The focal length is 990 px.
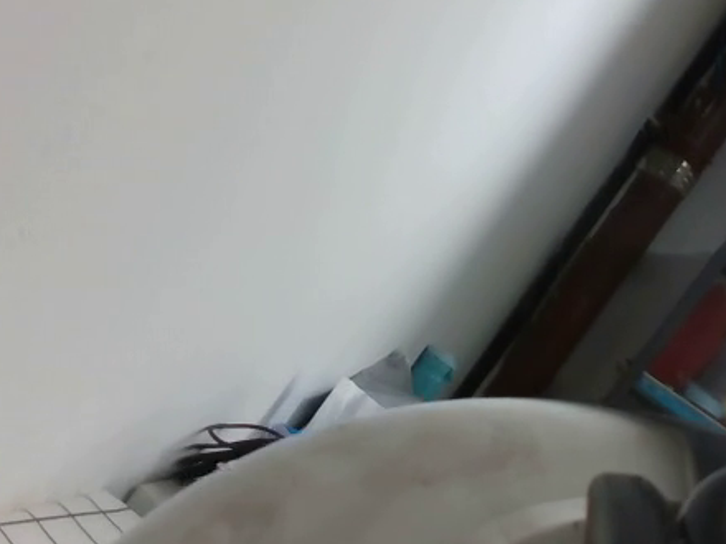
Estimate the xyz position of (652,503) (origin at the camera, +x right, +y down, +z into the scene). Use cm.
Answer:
(3.0, 2.4, 10.0)

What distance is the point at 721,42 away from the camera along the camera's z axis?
2.105 meters

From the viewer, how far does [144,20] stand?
0.528 metres

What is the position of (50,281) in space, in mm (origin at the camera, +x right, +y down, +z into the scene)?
(-187, 6, 611)

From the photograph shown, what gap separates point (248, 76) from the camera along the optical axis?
64.2 cm

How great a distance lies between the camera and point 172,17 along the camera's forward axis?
54.4cm

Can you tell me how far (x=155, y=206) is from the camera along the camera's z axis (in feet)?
2.137

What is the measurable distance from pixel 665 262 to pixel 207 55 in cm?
176.5

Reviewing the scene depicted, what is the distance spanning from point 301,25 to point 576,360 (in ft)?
5.525

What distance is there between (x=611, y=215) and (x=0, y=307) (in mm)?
1768

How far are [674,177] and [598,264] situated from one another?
249mm

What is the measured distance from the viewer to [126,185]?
611 millimetres

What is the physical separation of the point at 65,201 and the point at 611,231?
1.762 meters

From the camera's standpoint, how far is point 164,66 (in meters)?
0.569

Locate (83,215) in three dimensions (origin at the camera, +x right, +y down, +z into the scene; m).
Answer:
(-0.162, -0.033, 0.592)

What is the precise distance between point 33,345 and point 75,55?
0.705 ft

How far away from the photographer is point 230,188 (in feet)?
2.343

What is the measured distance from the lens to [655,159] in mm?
2160
